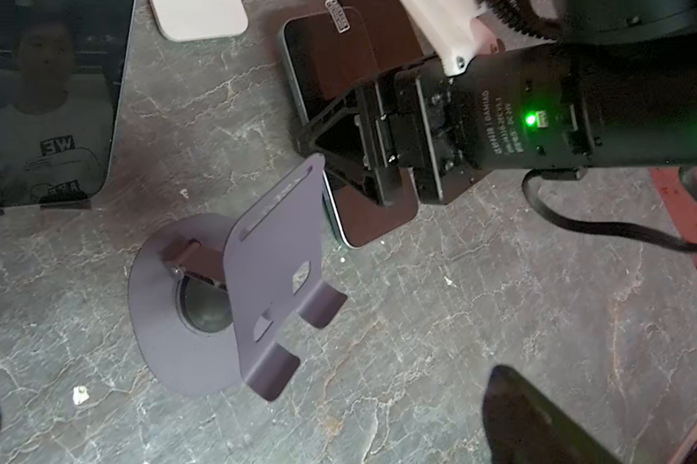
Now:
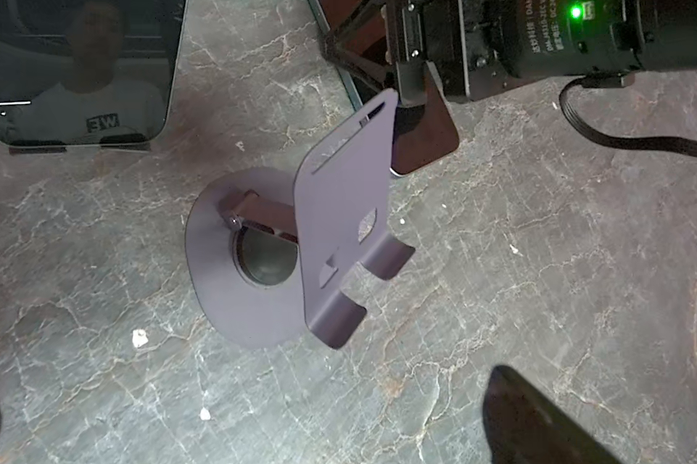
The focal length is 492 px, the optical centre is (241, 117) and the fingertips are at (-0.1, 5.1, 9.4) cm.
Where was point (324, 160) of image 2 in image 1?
[256, 222]
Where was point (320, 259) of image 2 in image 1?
[254, 314]
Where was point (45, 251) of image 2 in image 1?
out of view
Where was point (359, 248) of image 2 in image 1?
[293, 299]
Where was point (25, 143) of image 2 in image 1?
out of view
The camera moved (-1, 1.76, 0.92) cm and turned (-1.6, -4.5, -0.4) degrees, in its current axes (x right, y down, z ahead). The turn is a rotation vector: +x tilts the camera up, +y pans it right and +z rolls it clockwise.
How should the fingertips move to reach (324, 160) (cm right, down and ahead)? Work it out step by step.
In image 1: (256, 222)
Lens distortion: small
Corrected for the turn = (256, 222) rotated by (1.6, 4.5, 0.4) degrees = (294, 208)
Shift in y = 208 - 160 = 48 px
Pixels from centre = 208 - 117 = 91 px
Depth = (focal length × move down - pixels from centre × move ahead) / shift = (492 × 1.76 - 91 × 0.92) / 48 = (865.92 - 83.72) / 48 = 782.2 / 48 = 16.3 cm
Right of the camera = (x - centre x) × depth / focal length = (324 - 241) × 16.3 / 492 = 2.7 cm
Down from the camera = (y - centre y) × depth / focal length = (160 - 117) × 16.3 / 492 = 1.4 cm
From the fingertips = (right, down, depth) - fingertips = (2.7, 1.4, 16.3) - (-0.1, 5.1, 9.4) = (2.8, -3.7, 6.9) cm
Between the fingers? no
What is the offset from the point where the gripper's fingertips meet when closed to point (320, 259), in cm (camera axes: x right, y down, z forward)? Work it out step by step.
In image 1: (254, 314)
Lens distortion: small, but non-square pixels can throw off triangulation
Depth by eye ≈ 18.2 cm
Right of the camera ≈ 2.9 cm
Down from the camera ≈ 4.9 cm
From the fingertips = (right, down, depth) - fingertips = (2.9, 4.9, 18.2) - (-0.1, 5.1, 9.4) = (3.0, -0.2, 8.8) cm
Between the fingers? no
